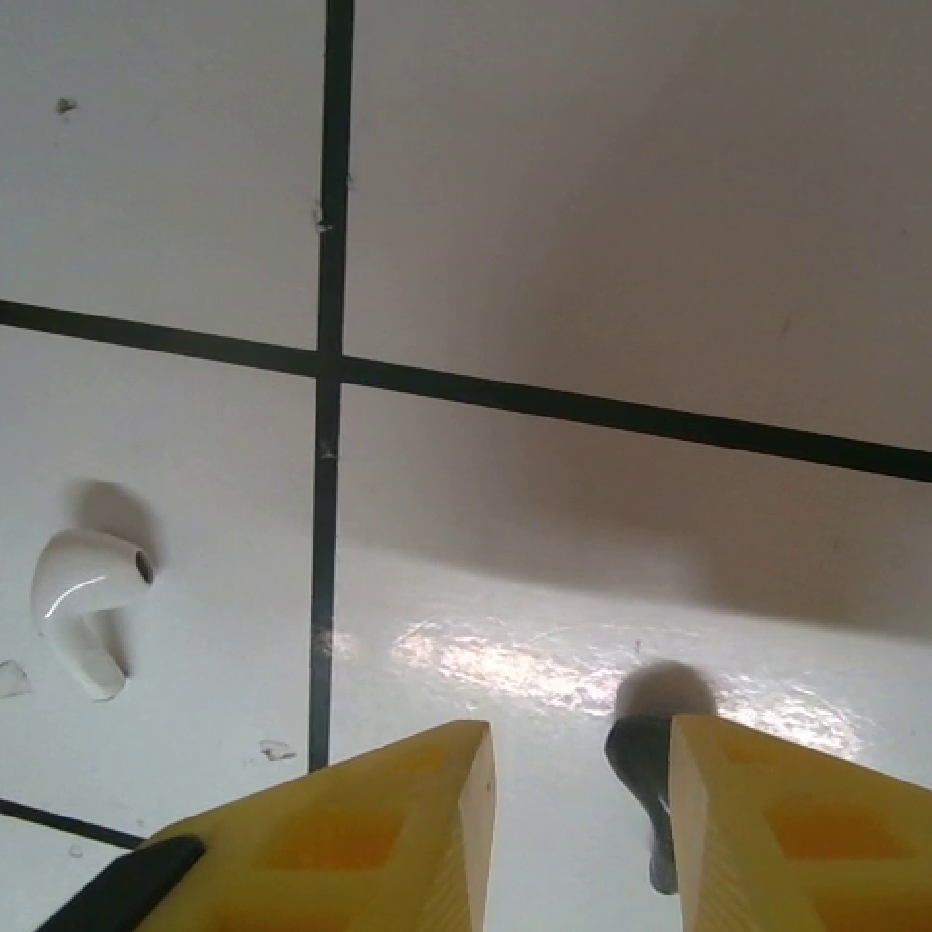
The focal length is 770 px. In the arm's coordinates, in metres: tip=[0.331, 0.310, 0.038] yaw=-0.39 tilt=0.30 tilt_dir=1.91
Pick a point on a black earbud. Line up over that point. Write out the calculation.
Black earbud: pixel (641, 754)
Where the gripper would land: (612, 662)
Offset right in the picture ≈ 0.005 m
Offset up in the picture ≈ -0.013 m
Picture right, in the arm's axes = (cos(yaw), sin(yaw)) = (cos(-0.39), sin(-0.39)) = (0.925, -0.380)
Picture up, in the arm's axes = (-sin(yaw), cos(yaw)) = (0.380, 0.925)
Move = offset right × picture right + offset up × picture up = 0.005 × (0.925, -0.380) + (-0.013) × (0.380, 0.925) = (0.000, -0.014) m
Target = tip + move = (0.331, 0.310) + (0.000, -0.014) = (0.331, 0.296) m
Length of the move = √(0.000² + (-0.014)²) = 0.014 m
Lined up to begin with (within 0.02 m)? 0.014 < 0.02, so yes
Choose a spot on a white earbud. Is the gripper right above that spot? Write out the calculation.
White earbud: pixel (86, 612)
Where the gripper would land: (612, 662)
Offset right in the picture ≈ -0.086 m
Offset up in the picture ≈ 0.006 m
Picture right, in the arm's axes = (cos(yaw), sin(yaw)) = (cos(-0.39), sin(-0.39)) = (0.925, -0.380)
Picture up, in the arm's axes = (-sin(yaw), cos(yaw)) = (0.380, 0.925)
Move = offset right × picture right + offset up × picture up = -0.086 × (0.925, -0.380) + 0.006 × (0.380, 0.925) = (-0.077, 0.038) m
Target = tip + move = (0.331, 0.310) + (-0.077, 0.038) = (0.254, 0.348) m
Length of the move = √((-0.077)² + 0.038²) = 0.086 m
Lined up (within 0.02 m)? 0.086 ≥ 0.02, so no
